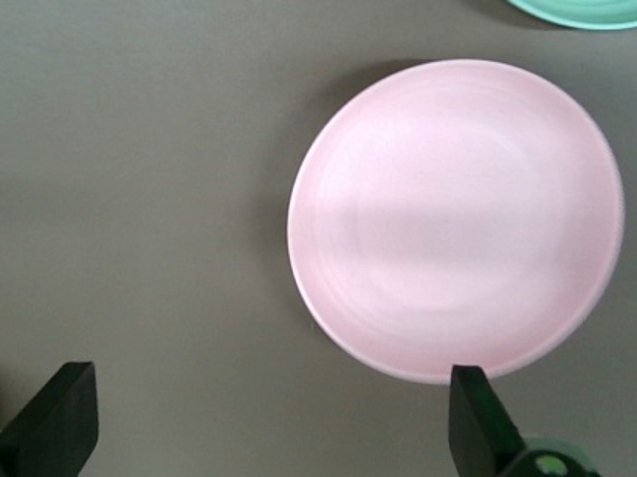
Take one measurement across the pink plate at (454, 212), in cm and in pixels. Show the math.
Real span ≈ 20.0 cm
Opposite edges: (289, 221), (622, 221)
Apparent span = 622 - 289 = 333 px
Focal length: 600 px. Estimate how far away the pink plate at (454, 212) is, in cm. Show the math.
Depth = focal length · real span / apparent span = 600 · 20.0 / 333 = 36.0 cm
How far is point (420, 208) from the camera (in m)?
0.377
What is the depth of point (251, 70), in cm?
36.3
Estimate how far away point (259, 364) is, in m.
0.404
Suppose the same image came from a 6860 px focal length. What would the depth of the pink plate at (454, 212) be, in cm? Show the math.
Depth = focal length · real span / apparent span = 6860 · 20.0 / 333 = 412.0 cm
